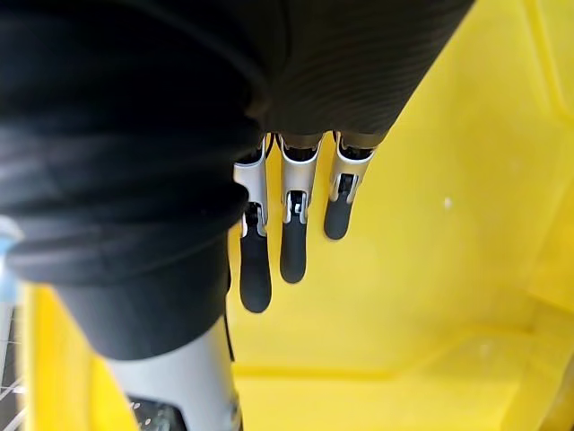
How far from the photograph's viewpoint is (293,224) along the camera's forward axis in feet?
0.481

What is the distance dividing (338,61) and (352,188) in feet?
0.293

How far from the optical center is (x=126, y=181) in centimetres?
4.5

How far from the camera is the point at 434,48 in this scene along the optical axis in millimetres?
59

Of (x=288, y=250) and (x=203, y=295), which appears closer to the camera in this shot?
(x=203, y=295)

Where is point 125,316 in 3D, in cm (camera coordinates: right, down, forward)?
(-3.0, 1.7, 5.3)

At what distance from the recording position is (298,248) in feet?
0.496

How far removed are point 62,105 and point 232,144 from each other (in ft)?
0.089

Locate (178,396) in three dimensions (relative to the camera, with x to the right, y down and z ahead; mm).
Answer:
(-23, 39, 63)

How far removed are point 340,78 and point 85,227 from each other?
60 millimetres

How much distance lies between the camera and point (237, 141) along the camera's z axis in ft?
0.183

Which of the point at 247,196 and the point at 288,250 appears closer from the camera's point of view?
the point at 247,196

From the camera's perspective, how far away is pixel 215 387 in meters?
0.069

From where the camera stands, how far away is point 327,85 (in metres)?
0.063

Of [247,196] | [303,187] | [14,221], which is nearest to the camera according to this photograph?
[14,221]

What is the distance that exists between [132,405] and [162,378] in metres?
0.012

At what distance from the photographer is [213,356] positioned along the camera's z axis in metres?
0.066

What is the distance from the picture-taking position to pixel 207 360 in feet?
0.213

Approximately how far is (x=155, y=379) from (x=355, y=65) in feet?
0.266

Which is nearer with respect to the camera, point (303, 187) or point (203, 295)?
point (203, 295)

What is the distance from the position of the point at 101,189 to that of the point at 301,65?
0.149 feet

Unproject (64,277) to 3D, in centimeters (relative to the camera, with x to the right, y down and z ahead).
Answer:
(-3.8, 0.9, 4.8)

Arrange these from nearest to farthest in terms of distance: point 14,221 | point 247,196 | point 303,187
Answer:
point 14,221
point 247,196
point 303,187
